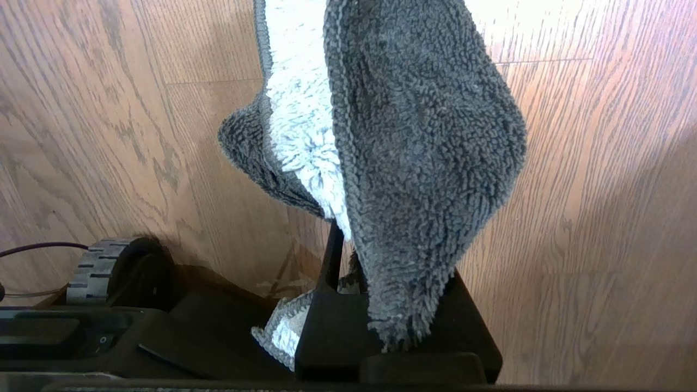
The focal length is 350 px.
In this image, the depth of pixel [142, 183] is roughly 48.5 cm.
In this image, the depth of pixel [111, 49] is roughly 40.8 cm.
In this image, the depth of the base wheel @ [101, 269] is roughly 42.4 cm.
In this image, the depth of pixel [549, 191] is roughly 48.0 cm.
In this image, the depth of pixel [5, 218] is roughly 50.6 cm.
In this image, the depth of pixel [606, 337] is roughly 62.1 cm.
